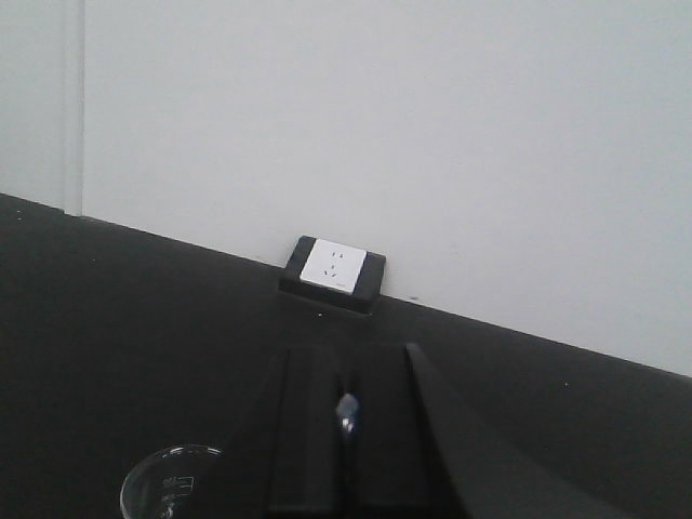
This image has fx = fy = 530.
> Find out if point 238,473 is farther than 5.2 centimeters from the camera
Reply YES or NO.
YES
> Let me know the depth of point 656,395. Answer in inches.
27.7 inches
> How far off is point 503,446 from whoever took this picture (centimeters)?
7.9 centimeters
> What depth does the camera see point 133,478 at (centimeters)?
31.8 centimeters
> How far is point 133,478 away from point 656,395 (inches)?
26.0 inches
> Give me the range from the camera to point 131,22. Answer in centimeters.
83.8 centimeters
